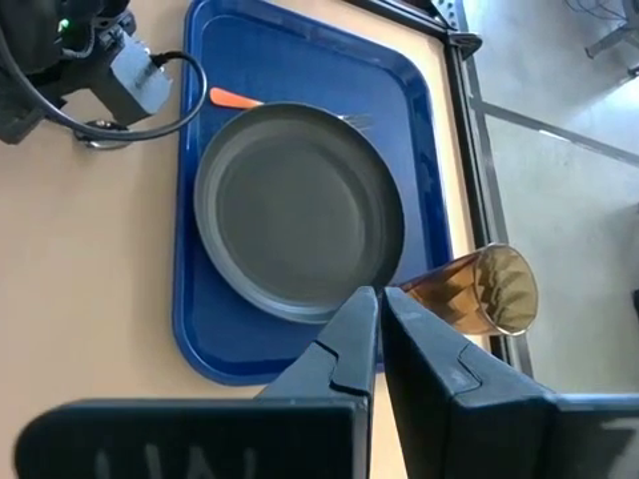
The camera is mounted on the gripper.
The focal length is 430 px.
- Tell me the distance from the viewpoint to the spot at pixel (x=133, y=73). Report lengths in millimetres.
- 367 millimetres
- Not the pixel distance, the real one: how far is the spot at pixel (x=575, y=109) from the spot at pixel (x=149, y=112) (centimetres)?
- 324.0 centimetres
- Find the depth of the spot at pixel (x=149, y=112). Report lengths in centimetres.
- 38.1 centimetres
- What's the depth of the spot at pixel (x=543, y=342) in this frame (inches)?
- 80.1 inches
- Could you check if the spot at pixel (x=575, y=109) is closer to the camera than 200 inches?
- Yes
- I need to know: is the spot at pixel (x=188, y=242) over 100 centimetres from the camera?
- No
